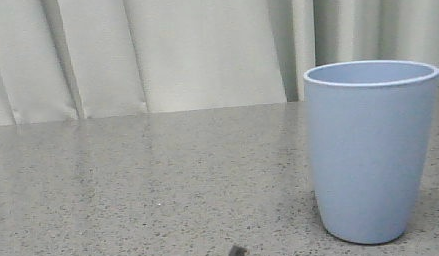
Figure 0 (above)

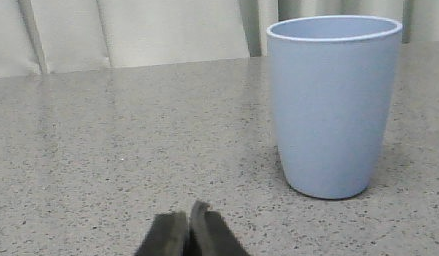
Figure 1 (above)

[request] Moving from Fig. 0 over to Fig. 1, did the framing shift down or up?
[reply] Down.
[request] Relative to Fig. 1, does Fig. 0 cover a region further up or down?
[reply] Up.
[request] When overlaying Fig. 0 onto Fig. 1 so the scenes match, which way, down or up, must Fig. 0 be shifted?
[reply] Up.
